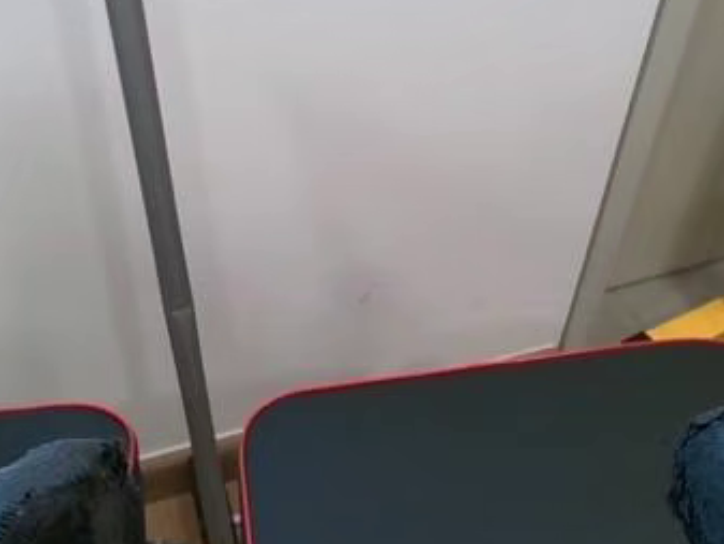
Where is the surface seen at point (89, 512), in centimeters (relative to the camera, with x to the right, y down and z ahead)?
(-2.9, 2.5, 8.8)

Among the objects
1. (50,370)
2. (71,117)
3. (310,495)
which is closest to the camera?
(310,495)

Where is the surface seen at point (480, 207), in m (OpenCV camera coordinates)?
(0.109, -0.059, 0.826)

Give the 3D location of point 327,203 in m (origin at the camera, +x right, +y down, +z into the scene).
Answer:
(-0.031, -0.059, 0.761)

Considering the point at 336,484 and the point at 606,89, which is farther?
the point at 606,89

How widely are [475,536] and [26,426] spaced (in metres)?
0.238

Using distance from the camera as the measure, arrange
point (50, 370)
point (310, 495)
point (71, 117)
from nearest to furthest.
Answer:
point (310, 495) < point (71, 117) < point (50, 370)

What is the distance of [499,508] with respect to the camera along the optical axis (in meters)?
0.425

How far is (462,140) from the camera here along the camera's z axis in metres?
0.767

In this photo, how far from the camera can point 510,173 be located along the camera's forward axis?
81.1 cm

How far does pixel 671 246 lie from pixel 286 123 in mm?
615

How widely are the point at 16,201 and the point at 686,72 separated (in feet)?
2.197

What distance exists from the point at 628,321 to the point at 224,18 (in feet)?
2.174

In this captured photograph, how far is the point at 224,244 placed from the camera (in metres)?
0.755

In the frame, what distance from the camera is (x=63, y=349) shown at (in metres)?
0.773

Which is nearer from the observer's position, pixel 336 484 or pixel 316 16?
pixel 336 484

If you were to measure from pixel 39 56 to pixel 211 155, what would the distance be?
0.153 meters

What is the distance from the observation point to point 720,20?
2.930 feet

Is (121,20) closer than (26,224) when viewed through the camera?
Yes

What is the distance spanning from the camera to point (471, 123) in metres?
0.759

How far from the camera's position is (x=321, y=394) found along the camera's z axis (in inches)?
18.62

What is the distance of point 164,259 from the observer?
22.58 inches

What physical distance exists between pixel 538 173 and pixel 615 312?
1.055 ft
